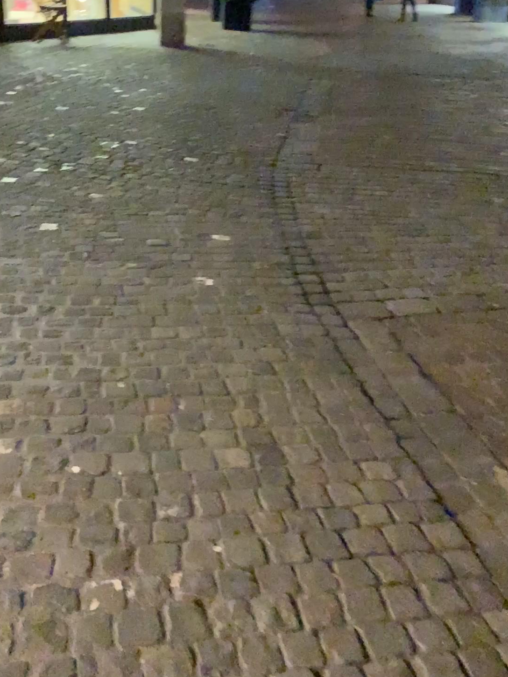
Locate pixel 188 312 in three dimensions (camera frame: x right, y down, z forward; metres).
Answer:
(-0.26, -0.10, 2.97)

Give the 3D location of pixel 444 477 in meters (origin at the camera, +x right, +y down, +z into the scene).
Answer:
(0.55, 0.40, 2.15)

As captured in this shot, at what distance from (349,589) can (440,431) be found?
2.57 feet

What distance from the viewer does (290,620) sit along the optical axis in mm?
1617

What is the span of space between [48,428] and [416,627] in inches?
45.6

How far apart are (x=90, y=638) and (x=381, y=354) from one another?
1603mm

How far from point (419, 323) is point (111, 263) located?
1373 millimetres

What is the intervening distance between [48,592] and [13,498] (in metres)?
0.34

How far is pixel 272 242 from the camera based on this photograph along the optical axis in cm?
378

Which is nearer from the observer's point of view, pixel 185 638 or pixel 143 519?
pixel 185 638

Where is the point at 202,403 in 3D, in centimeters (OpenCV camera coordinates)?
(-16, 21, 237)

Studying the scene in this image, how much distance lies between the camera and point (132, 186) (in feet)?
14.4

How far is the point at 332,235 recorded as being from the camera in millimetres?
3941

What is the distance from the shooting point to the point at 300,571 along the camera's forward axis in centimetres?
175

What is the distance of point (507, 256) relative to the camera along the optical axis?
3.77 metres

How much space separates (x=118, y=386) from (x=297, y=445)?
0.62 m

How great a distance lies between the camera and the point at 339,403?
8.06 feet

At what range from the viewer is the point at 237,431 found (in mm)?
2252

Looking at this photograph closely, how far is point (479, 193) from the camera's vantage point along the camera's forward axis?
15.6ft
